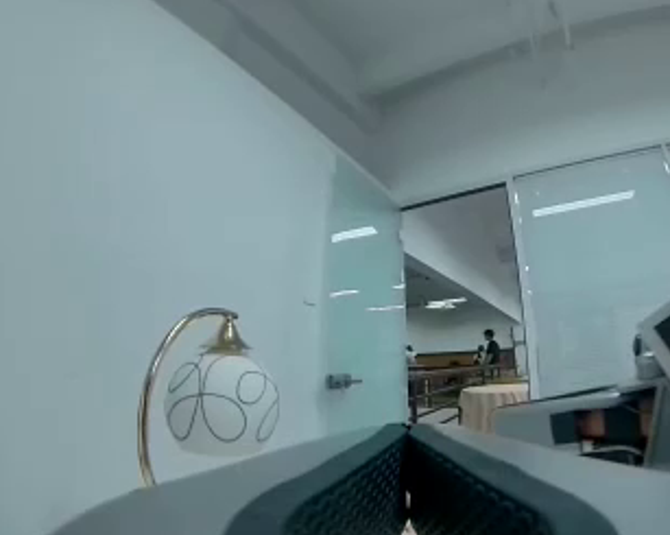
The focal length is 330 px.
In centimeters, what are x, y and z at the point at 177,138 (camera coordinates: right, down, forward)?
(-63.4, -50.2, 124.2)

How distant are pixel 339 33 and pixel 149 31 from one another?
161.9 centimetres

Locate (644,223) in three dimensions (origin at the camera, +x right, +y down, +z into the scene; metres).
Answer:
(1.790, -0.267, 1.399)

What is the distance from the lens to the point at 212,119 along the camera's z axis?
1.383m

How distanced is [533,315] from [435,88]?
7.000 ft

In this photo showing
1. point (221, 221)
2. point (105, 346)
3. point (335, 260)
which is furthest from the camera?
point (335, 260)

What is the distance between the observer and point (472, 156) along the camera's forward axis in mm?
2257

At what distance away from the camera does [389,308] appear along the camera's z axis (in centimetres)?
220.6

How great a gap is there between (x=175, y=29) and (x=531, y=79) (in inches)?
94.19

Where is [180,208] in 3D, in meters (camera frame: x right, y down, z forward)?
(-0.588, -0.219, 1.220)

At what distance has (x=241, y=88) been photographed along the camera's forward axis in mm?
1533

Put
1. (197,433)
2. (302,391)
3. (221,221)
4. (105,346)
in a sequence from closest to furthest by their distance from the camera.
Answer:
(197,433), (105,346), (221,221), (302,391)

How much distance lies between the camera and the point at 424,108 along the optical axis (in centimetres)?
265.4

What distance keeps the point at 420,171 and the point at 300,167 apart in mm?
1164

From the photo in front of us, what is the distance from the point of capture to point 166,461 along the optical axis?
98.4 centimetres

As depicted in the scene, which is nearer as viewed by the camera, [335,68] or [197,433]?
[197,433]

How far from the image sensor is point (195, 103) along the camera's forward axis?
132.3 centimetres

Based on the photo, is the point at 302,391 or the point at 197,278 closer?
the point at 197,278

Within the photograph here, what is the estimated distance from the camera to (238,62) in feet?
5.704

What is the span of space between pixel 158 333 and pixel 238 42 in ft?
5.451

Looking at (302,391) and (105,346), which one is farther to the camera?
(302,391)

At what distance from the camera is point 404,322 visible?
7.636 ft

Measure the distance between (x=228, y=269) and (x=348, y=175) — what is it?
3.655 feet
